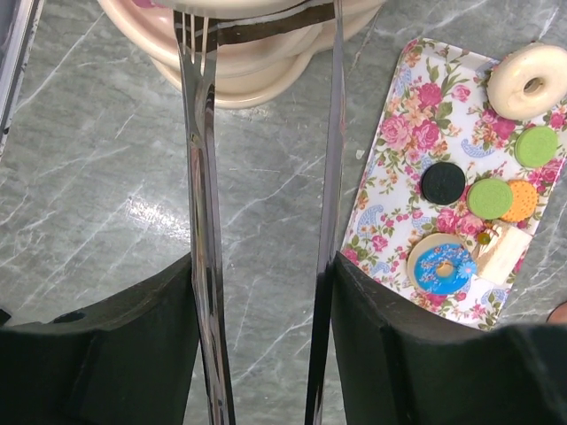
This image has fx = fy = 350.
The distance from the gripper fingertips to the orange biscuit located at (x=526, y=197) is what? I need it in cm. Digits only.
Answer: 36.0
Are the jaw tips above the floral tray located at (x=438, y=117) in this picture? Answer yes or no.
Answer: No.
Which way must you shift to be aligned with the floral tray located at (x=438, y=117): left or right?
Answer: right
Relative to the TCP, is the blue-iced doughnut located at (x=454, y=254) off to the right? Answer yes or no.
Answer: Yes.
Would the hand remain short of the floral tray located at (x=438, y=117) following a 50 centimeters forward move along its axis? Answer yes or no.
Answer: No.
